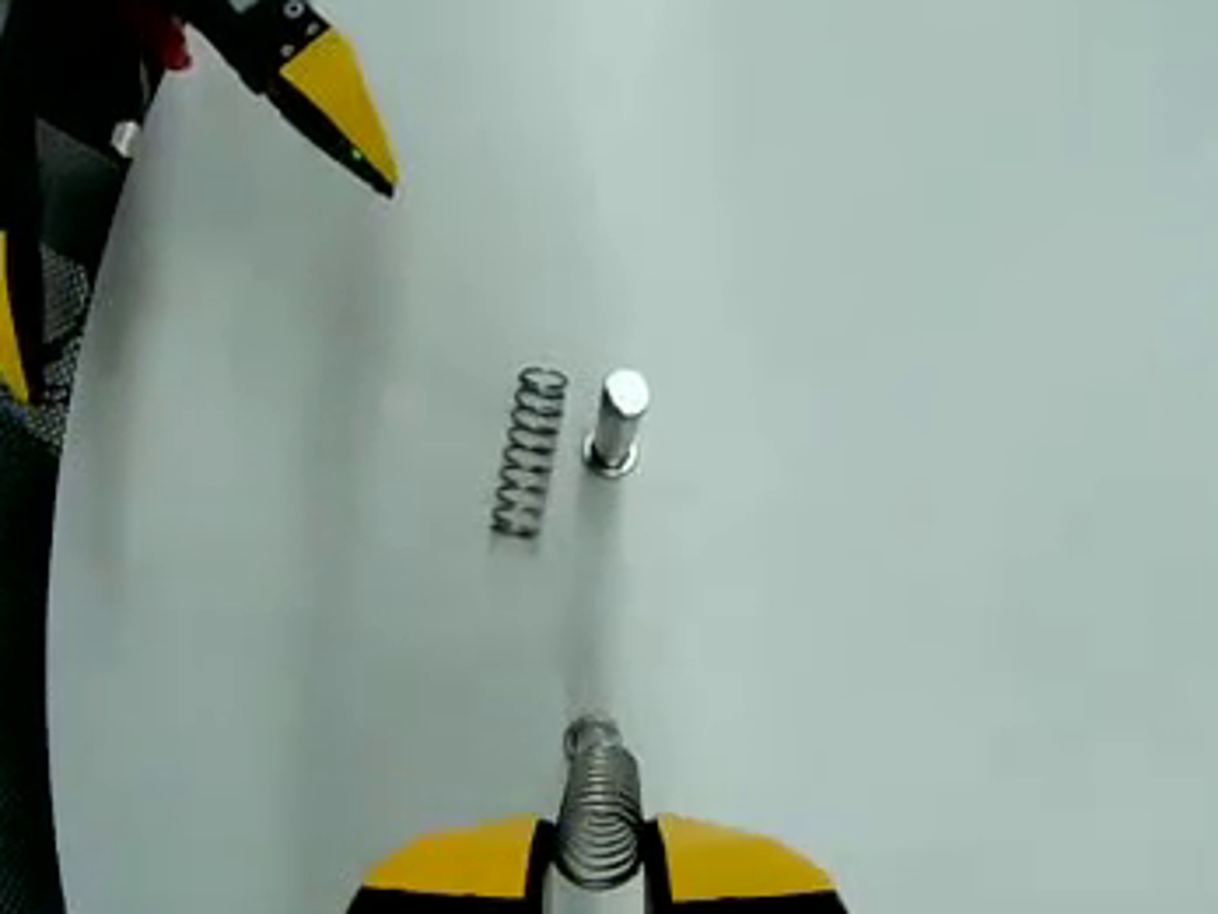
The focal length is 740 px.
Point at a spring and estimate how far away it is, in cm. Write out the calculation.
Location: (537, 404)
Edge pixels: (513, 533), (546, 368)
Size in the image = √((546 - 513)² + (533 - 368)²) = 168 px
Real size ≈ 5.4 cm
Distance = focal length · real size / size in the image = 740 · 5.4 / 168 = 23.8 cm
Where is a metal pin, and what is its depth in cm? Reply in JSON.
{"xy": [624, 404], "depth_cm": 17.6}
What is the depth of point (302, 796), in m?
0.204
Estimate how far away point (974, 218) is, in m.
0.265
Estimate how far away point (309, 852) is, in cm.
20.0
